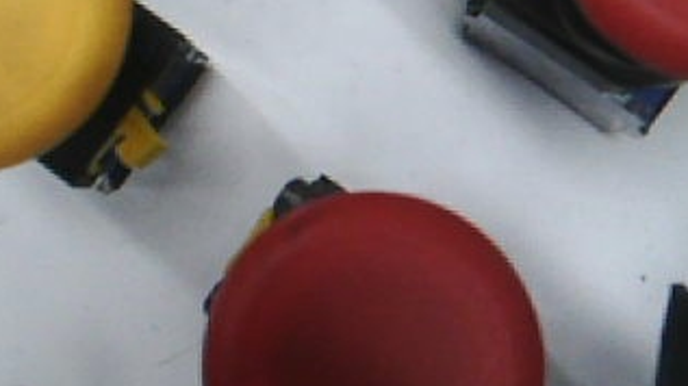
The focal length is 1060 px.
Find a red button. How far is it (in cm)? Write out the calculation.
Pixel: (372, 337)
Edges: (205, 367), (543, 367)
Apparent size = 543 − 205 = 338 px
Actual size ≈ 3.8 cm
Distance = focal length × actual size ÷ apparent size = 1060 × 3.8 ÷ 338 = 11.9 cm
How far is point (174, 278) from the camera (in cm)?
19.3
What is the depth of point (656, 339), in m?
0.190
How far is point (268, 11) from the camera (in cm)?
19.6
